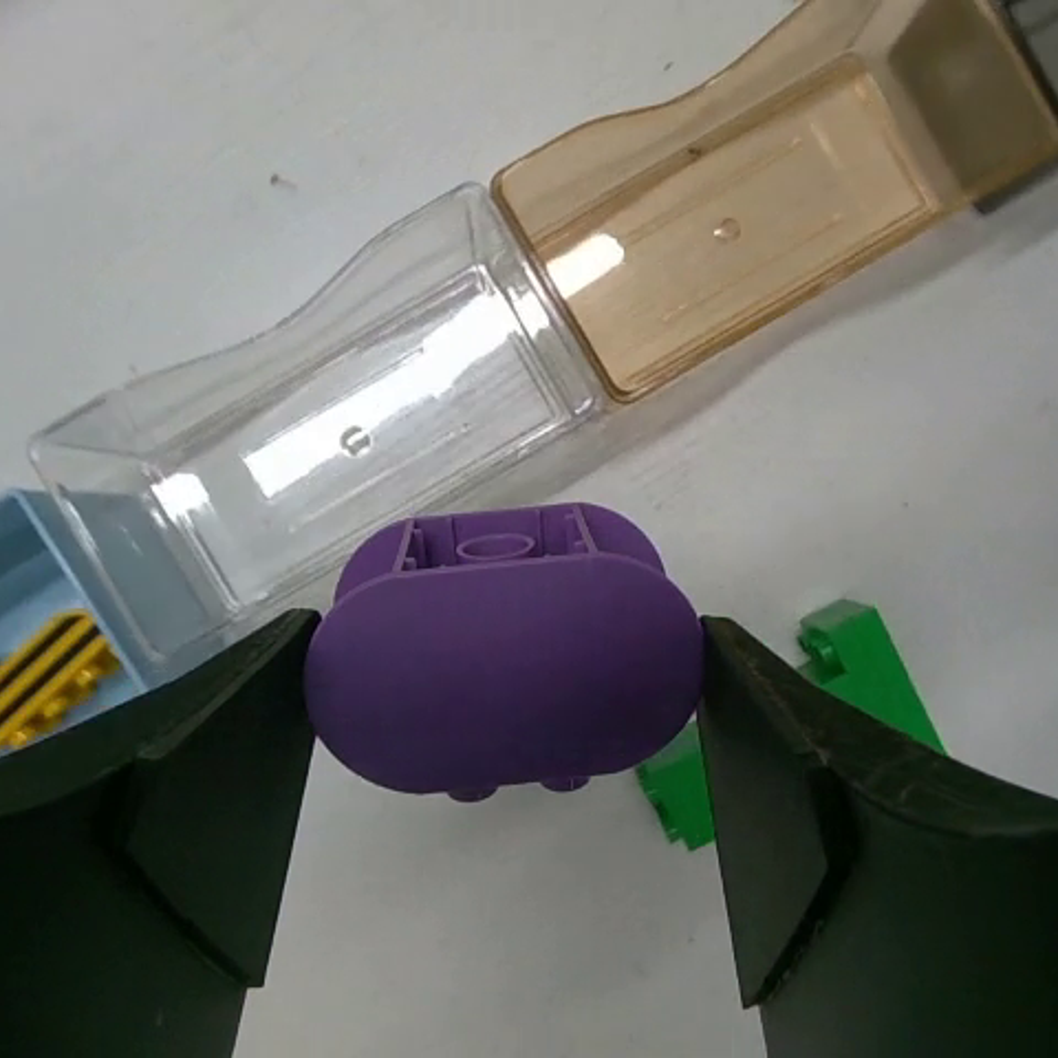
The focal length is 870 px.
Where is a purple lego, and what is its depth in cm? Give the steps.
Pixel: (499, 649)
Opposite edges: (306, 671), (699, 635)
Size in the image = sqrt((699 - 306)^2 + (671 - 635)^2) = 395 px
Physical size: about 6.1 cm
Distance from the camera = focal length * physical size / size in the image = 870 * 6.1 / 395 = 13.4 cm
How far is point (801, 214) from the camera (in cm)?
32.5
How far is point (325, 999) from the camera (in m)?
0.33
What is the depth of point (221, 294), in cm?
32.2
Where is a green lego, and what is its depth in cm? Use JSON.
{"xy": [847, 640], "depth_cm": 29.9}
